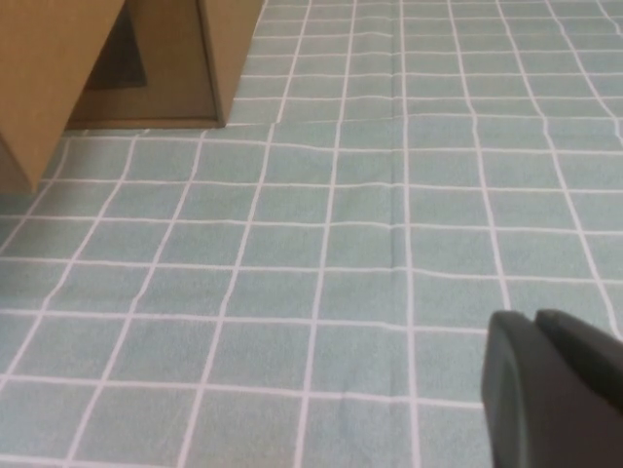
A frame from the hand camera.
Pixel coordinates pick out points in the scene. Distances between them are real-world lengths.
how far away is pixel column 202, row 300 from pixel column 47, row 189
0.158 metres.
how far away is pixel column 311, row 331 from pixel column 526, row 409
0.219 metres.
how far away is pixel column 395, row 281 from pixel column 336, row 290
0.032 metres.
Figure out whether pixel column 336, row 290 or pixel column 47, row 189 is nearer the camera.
Pixel column 336, row 290.
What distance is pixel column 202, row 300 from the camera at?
0.310 metres.
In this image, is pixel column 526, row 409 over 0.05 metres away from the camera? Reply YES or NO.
YES.
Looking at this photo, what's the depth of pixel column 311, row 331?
0.290 metres.
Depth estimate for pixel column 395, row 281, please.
0.312 metres.
